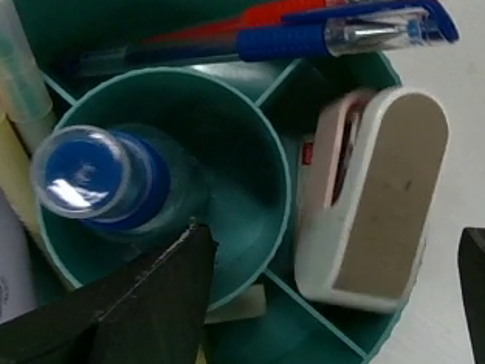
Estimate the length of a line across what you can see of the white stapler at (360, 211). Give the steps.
Actual size ≈ 6.3 cm
Edge pixels: (340, 305), (387, 89)
Size in the image = √((387 − 340)² + (305 − 89)²) = 221 px
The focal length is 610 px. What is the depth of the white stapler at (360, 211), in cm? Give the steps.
Depth = focal length × actual size ÷ size in the image = 610 × 6.3 ÷ 221 = 17.4 cm
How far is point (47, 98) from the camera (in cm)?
17.2
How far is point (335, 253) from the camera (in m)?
0.17
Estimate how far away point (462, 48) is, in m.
0.29
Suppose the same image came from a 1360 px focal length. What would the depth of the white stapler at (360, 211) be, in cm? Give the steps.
Depth = focal length × actual size ÷ size in the image = 1360 × 6.3 ÷ 221 = 38.8 cm
